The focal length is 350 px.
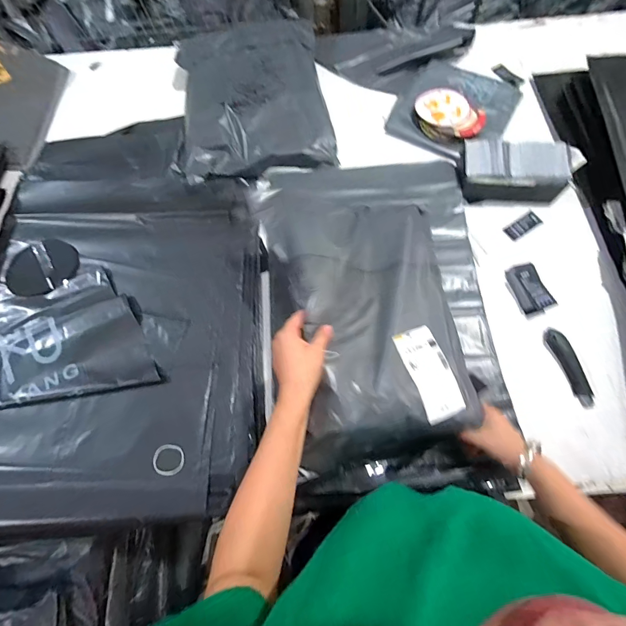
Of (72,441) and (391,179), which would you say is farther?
(391,179)

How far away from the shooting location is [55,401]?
26.79 inches

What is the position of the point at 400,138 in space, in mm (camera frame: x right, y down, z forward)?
(216, -434, 847)

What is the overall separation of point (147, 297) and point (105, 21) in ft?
4.948

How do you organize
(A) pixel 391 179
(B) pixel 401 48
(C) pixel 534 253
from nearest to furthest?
(C) pixel 534 253 < (A) pixel 391 179 < (B) pixel 401 48

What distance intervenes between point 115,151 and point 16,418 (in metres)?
0.627

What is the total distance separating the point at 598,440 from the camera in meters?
0.627

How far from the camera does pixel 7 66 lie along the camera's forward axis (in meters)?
0.902

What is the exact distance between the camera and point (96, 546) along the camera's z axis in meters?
0.714

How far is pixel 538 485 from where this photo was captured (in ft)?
1.585

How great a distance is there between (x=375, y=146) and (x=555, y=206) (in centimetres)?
42.9

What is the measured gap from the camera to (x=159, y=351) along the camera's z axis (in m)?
0.711

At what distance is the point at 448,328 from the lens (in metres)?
0.576

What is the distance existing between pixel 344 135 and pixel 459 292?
1.632 feet

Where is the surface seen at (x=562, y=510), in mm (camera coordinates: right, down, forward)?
(320, 252, 458)

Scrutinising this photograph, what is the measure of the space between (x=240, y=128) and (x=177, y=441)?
0.678 meters

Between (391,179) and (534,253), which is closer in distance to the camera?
(534,253)

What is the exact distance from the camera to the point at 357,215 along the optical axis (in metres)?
0.658

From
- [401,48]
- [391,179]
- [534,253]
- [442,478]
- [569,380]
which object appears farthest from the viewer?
[401,48]

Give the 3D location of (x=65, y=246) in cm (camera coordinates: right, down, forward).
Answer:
(-55.0, -15.0, 78.7)

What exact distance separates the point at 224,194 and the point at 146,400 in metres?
0.468

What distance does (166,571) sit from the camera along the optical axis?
1111 millimetres

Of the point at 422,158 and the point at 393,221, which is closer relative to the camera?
the point at 393,221
